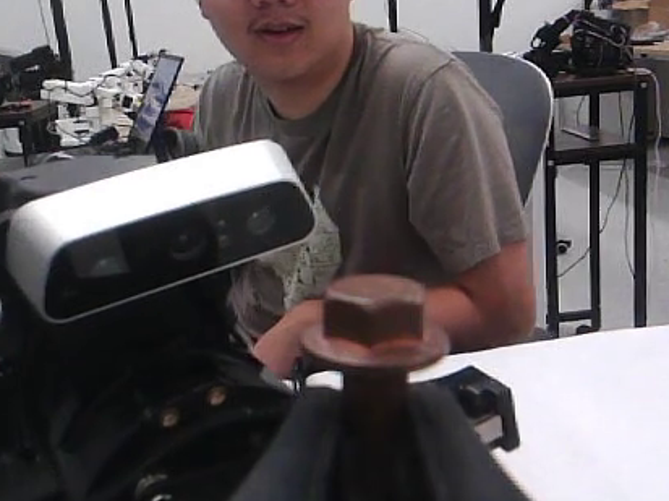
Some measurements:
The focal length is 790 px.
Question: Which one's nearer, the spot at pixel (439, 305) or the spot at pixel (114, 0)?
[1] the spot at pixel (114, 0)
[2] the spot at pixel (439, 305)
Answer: [2] the spot at pixel (439, 305)

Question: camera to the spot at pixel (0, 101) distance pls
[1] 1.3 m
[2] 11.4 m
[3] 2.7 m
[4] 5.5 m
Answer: [3] 2.7 m

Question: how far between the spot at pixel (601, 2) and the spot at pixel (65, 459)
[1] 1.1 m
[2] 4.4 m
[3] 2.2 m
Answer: [2] 4.4 m

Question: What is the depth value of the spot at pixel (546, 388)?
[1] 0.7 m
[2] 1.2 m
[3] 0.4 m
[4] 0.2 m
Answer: [1] 0.7 m

